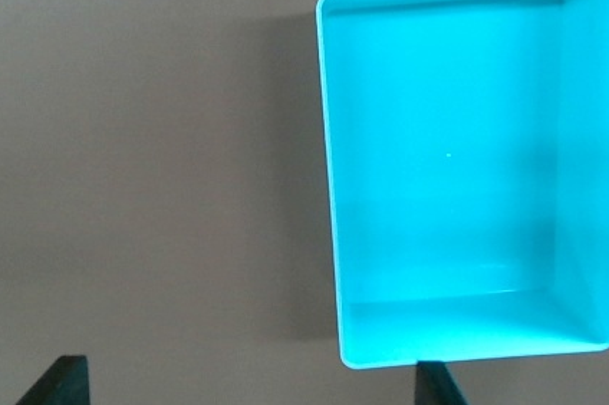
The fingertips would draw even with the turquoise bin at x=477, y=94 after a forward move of 38.0 centimeters.
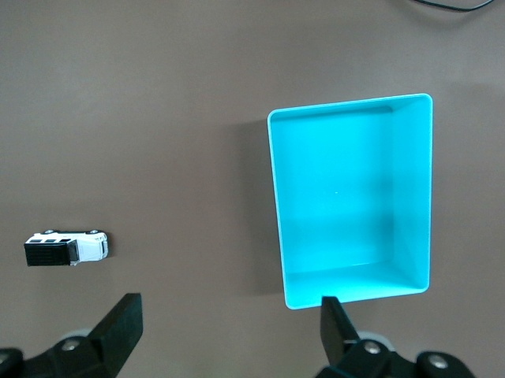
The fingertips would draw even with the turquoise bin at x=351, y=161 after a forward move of 40.1 centimeters.
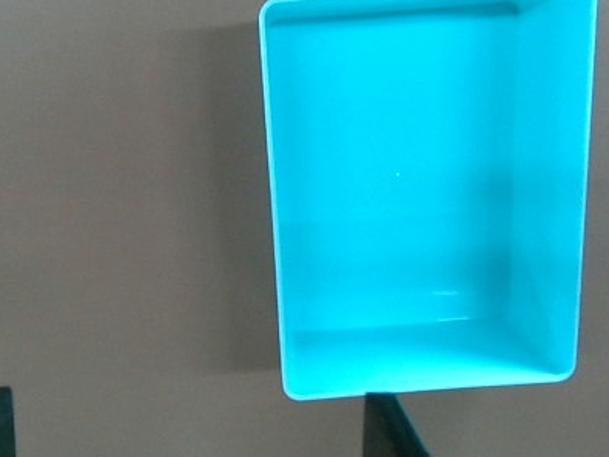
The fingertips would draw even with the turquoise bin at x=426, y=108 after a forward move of 38.8 centimeters.
